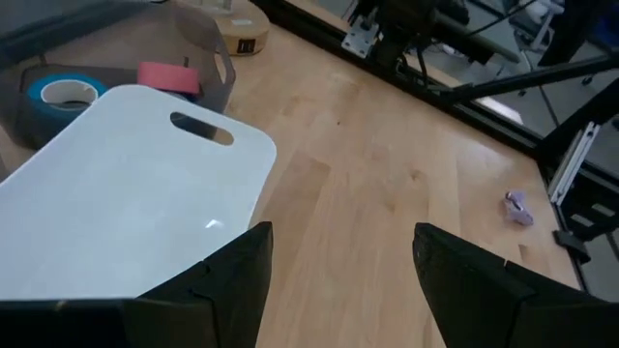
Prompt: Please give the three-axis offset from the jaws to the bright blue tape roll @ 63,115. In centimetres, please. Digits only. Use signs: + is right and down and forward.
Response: (-22.7, -1.4, 17.4)

